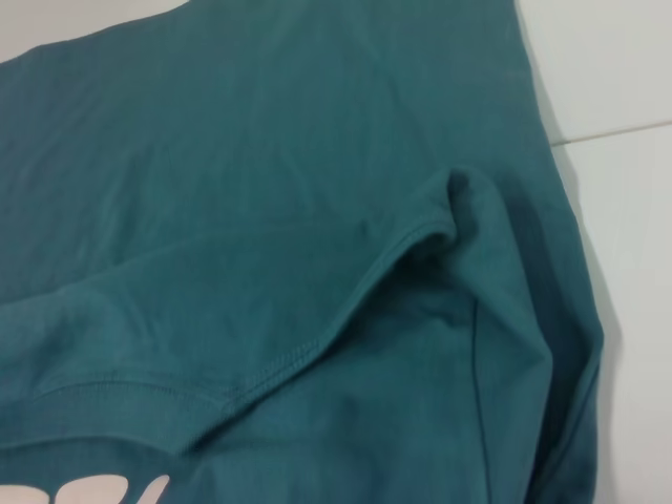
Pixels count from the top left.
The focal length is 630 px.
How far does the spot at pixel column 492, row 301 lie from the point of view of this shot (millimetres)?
248 mm.
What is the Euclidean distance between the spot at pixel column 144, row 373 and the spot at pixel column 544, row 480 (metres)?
0.168 m.
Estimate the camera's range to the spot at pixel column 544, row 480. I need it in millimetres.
215 mm.
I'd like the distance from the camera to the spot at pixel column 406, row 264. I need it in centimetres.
27.4 cm.
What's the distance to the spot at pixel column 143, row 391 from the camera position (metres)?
0.274 m.
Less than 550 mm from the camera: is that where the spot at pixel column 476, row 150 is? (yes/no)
Yes.
